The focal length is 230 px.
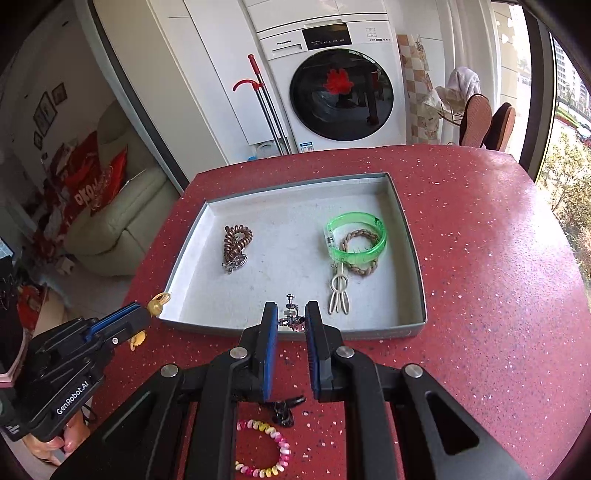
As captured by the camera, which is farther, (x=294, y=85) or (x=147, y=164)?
(x=147, y=164)

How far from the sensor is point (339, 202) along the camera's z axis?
310mm

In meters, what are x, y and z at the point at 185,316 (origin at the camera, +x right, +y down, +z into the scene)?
(-0.136, 0.085, 0.268)

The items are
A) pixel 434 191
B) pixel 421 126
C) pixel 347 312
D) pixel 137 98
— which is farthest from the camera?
pixel 421 126

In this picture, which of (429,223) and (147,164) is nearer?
(429,223)

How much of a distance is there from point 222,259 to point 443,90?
3.290ft

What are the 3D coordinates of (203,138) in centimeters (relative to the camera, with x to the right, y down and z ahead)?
(-37.0, -49.1, 84.5)

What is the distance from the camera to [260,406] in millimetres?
181

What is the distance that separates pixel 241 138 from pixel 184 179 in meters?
0.375

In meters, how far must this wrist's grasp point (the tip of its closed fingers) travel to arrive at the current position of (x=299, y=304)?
0.107

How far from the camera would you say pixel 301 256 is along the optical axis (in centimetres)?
27.0

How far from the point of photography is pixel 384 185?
286 mm

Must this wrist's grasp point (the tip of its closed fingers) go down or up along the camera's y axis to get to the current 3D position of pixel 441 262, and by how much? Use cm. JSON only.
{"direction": "up", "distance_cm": 2.5}

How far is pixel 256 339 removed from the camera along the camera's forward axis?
93 mm

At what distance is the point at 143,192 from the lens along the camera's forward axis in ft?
2.935

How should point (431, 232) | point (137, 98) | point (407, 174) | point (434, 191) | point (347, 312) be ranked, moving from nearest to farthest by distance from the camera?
point (347, 312)
point (431, 232)
point (434, 191)
point (407, 174)
point (137, 98)

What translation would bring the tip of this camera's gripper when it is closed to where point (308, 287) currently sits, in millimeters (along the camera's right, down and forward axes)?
(20, 1, 114)

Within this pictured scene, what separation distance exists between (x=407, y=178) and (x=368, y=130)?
0.860 m

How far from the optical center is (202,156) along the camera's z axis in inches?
36.21

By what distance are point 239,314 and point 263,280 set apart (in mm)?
49

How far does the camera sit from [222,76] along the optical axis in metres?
0.838

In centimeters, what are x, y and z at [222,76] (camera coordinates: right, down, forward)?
(-33.1, -86.9, 84.2)

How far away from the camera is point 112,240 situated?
0.801 metres

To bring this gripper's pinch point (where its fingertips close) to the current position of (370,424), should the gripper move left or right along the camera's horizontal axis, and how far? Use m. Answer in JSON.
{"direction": "right", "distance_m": 0.021}

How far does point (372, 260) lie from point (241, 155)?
41.41 inches

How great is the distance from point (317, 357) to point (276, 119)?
972 millimetres

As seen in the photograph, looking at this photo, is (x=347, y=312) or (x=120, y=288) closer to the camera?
(x=347, y=312)
